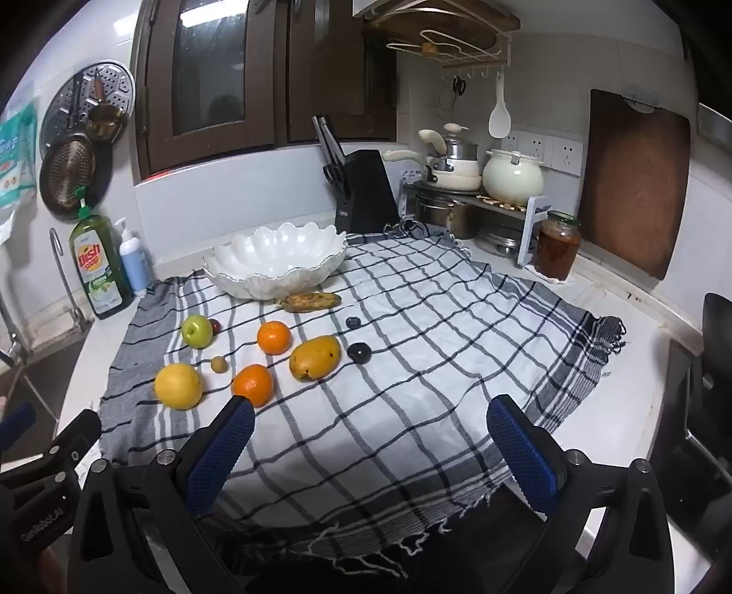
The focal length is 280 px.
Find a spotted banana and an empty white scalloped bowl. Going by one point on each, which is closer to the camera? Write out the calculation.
Spotted banana: pixel (310, 302), depth ≈ 42.5 cm
Empty white scalloped bowl: pixel (277, 260), depth ≈ 59.1 cm
Depths: 42.5 < 59.1
Answer: spotted banana
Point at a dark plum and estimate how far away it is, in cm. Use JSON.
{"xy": [359, 353], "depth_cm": 33.5}
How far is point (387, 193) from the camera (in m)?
0.67
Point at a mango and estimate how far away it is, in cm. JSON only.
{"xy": [316, 357], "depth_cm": 30.9}
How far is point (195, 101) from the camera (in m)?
0.44
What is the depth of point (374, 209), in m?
0.68
